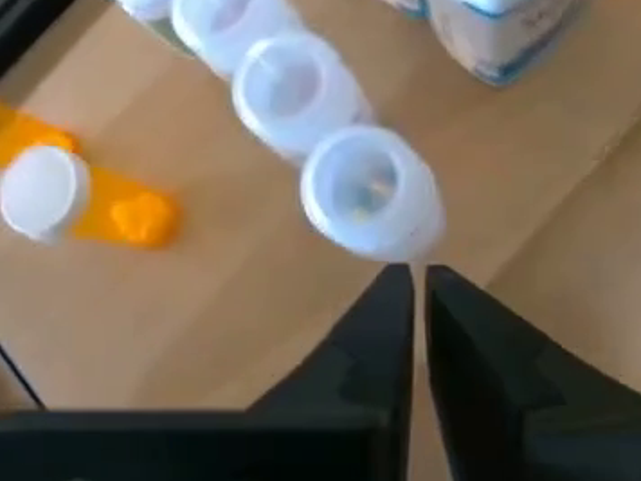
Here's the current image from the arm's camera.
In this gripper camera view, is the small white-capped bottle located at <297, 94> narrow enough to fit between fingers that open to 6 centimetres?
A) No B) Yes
B) Yes

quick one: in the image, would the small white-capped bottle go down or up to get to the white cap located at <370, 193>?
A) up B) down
B) down

